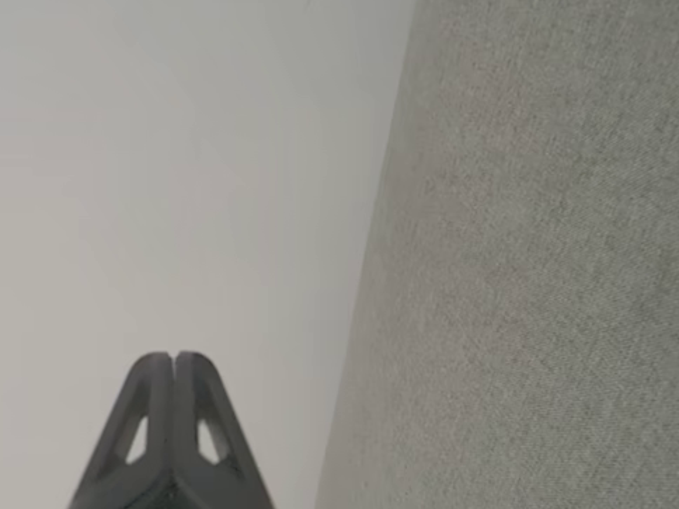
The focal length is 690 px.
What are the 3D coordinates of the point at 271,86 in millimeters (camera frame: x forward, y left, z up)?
(545, 54, 132)

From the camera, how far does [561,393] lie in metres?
0.223

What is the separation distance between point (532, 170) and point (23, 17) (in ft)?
1.257

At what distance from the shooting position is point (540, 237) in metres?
0.235

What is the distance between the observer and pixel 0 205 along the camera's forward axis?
19.79 inches

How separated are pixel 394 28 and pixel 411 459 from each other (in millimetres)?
352

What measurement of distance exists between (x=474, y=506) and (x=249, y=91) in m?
0.365

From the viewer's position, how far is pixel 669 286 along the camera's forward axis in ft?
0.606

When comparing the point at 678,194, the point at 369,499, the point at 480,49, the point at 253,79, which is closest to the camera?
the point at 678,194

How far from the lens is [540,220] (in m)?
0.235

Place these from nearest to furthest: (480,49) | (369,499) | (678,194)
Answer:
1. (678,194)
2. (480,49)
3. (369,499)

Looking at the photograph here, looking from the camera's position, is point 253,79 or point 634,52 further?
point 253,79

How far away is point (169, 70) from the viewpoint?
510 mm

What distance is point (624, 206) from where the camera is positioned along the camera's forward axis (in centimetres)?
19.9

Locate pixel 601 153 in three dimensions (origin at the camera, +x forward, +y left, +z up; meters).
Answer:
(0.209, -0.069, 0.027)

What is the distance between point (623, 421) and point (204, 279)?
0.440 m

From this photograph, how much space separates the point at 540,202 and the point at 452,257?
0.222 feet

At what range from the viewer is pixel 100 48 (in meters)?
0.485

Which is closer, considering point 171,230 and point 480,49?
point 480,49

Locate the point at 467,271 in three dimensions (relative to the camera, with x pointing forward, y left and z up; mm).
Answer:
(283, -46, -7)

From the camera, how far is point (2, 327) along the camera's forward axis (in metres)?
0.545

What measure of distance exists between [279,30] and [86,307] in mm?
279

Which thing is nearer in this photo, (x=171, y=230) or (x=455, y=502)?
(x=455, y=502)
